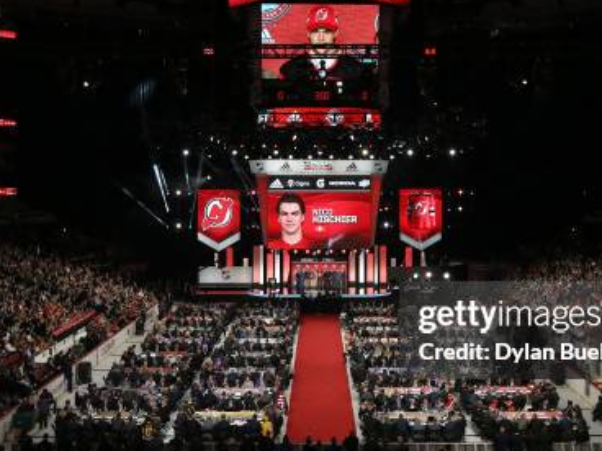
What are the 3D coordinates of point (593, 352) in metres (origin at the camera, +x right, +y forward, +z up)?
(6.62, 20.70, -2.87)

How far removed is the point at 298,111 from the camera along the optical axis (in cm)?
2406

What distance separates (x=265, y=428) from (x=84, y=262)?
2294cm

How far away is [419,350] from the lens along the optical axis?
21.3 meters

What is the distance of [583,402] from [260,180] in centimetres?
1832

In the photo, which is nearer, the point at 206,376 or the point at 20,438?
the point at 20,438

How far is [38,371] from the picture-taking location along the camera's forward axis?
21911 mm

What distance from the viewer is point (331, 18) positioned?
74.3ft

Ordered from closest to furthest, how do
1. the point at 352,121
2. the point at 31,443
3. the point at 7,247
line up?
the point at 31,443
the point at 352,121
the point at 7,247

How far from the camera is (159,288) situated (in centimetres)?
4052

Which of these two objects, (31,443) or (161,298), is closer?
(31,443)

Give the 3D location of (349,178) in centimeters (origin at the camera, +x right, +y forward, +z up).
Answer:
(192, 3641, 186)

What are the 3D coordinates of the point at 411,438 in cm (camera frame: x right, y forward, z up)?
(212, 1754, -409)

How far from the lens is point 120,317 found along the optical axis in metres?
31.5

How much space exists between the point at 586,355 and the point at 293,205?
17974 mm

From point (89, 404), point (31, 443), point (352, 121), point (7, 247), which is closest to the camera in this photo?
point (31, 443)

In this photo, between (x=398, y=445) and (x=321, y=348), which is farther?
(x=321, y=348)

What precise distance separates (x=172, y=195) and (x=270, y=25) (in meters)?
21.5

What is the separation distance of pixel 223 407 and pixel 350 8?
10.3 metres

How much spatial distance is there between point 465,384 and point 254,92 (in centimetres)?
996

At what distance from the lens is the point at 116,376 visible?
21.8 meters

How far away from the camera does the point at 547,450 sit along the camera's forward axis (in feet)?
53.7

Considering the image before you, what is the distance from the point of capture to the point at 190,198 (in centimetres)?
4317
